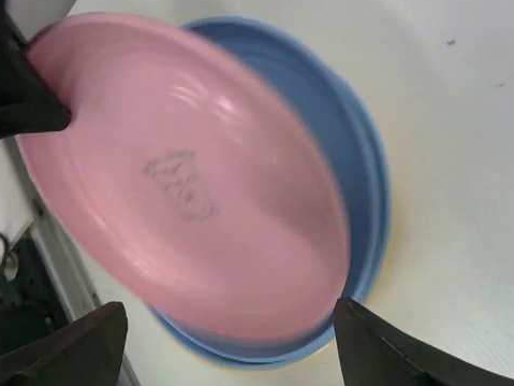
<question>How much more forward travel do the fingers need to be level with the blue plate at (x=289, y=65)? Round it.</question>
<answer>15 cm</answer>
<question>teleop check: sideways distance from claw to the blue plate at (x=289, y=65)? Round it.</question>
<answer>right 3 cm</answer>
